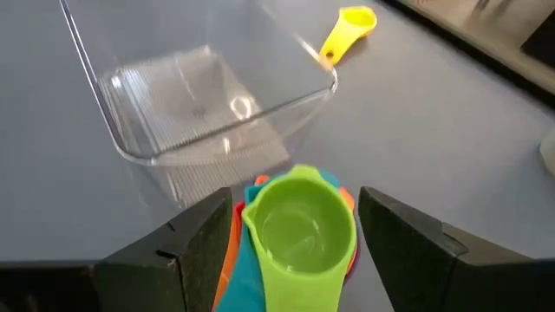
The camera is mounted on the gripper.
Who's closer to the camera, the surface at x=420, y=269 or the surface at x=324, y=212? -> The surface at x=420, y=269.
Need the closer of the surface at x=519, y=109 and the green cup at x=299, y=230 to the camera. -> The green cup at x=299, y=230.
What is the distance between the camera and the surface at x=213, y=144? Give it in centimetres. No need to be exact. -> 18 cm.
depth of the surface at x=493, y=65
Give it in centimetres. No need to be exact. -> 41 cm.
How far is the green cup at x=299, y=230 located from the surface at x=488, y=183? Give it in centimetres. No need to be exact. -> 23 cm.
